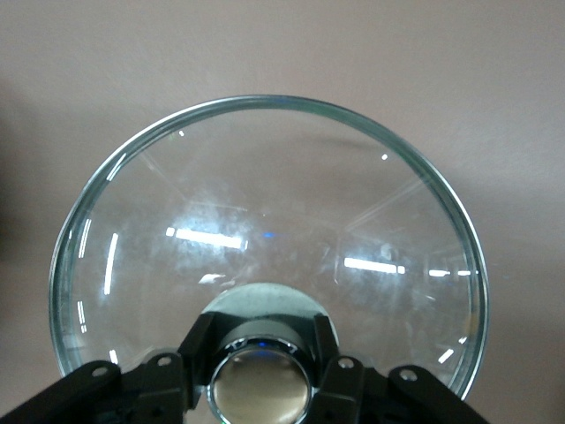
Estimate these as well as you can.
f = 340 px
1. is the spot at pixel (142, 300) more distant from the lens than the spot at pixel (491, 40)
No
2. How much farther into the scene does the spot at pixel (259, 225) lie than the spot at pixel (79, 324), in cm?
5.6 cm
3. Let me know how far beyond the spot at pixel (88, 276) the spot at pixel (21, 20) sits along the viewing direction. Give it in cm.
8.2 cm
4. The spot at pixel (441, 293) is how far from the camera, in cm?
26.8 cm
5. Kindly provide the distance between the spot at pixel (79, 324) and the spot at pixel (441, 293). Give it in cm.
26.2 cm
